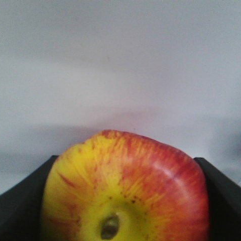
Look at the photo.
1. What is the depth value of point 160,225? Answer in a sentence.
In camera coordinates, point 160,225 has a depth of 8.2 centimeters.
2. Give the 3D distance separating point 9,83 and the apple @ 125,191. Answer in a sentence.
The estimated distance from the apple @ 125,191 to point 9,83 is 7.1 centimeters.
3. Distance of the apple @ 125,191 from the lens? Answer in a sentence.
From the viewpoint of this photo, the apple @ 125,191 is 9.0 centimeters away.
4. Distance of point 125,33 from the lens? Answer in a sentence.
The estimated depth of point 125,33 from the camera is 10.7 centimeters.
